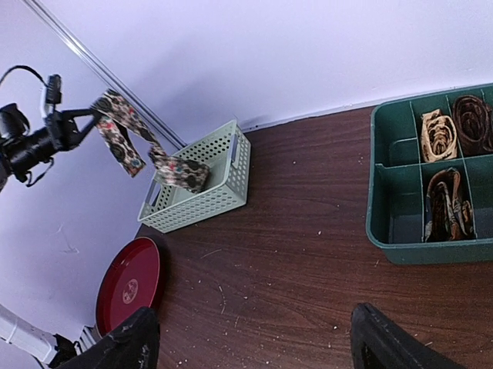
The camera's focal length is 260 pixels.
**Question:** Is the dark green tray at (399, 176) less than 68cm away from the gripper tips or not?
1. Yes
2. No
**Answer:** 1. Yes

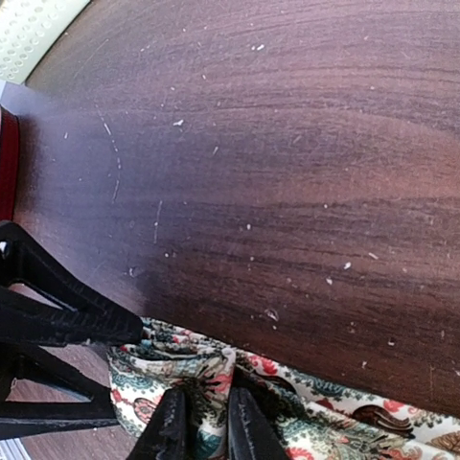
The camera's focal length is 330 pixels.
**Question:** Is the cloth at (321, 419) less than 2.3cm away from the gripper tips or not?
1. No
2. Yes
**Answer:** 1. No

